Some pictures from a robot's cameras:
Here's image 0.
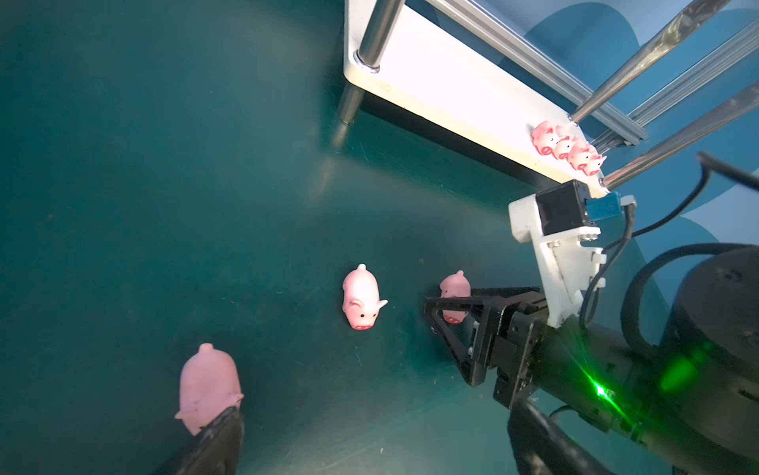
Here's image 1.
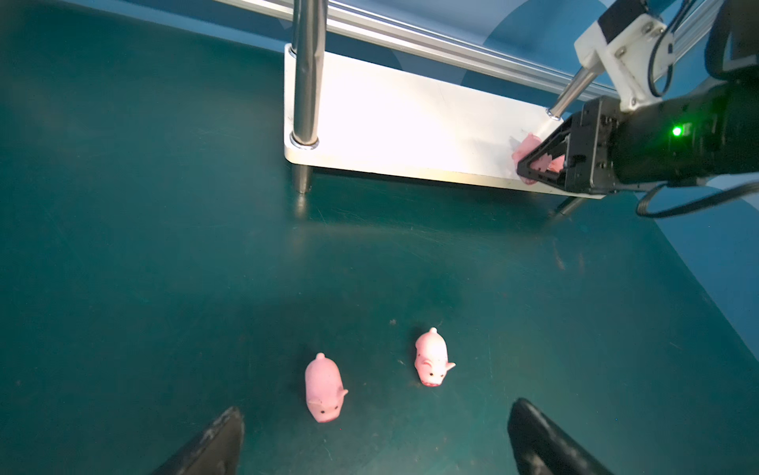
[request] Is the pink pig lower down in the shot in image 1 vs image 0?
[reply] Yes
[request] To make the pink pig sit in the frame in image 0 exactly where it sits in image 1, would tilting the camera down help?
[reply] No
